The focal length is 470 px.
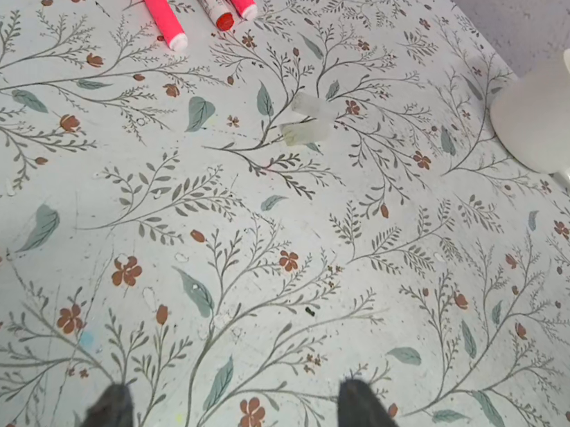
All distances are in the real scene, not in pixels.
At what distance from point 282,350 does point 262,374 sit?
18 millimetres

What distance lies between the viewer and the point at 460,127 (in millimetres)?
480

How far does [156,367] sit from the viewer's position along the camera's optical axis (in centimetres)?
24.4

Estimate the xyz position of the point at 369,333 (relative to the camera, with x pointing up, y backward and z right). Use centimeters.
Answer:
(-7.0, -31.9, 5.1)

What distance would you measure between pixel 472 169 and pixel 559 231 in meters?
0.103

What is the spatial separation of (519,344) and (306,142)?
21.2 cm

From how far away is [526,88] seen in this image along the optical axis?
474mm

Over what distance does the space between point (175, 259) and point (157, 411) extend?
73 millimetres

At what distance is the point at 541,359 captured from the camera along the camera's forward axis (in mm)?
387

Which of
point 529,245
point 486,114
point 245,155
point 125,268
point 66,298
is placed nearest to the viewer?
point 66,298

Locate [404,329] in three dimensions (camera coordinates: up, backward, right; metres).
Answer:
(-0.070, -0.335, 0.077)

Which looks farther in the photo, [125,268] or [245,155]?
[245,155]

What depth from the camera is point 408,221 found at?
381 millimetres

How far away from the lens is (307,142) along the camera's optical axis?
363 millimetres

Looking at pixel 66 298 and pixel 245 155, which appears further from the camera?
pixel 245 155

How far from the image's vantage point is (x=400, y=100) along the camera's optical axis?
0.451 metres

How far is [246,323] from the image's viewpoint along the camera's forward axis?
27.8 cm

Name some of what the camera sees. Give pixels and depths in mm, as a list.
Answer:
- mug (557, 111): 451 mm
